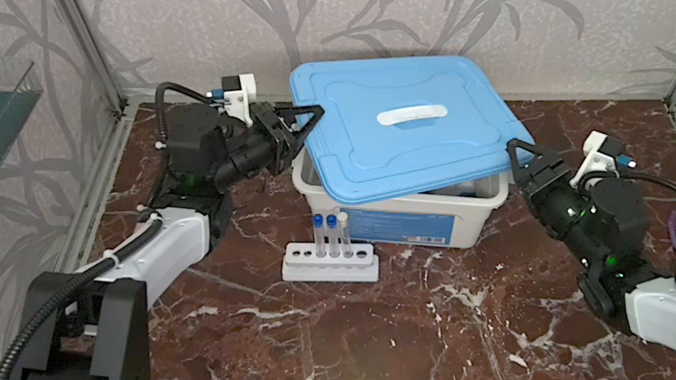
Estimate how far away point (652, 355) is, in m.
0.898
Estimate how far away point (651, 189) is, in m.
1.105
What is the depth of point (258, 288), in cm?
96.8
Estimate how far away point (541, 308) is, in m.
0.949
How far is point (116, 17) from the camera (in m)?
1.126
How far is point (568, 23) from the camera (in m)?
1.154
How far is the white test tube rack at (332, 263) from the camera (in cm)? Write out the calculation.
Physical size ≈ 16.3 cm
Opposite edges: (282, 263), (381, 263)
Size in pixels = 381 − 282 = 99 px
Focal length ≈ 590 px
Depth = focal length × physical size / size in pixels = 590 × 16.3 / 99 = 97.1 cm
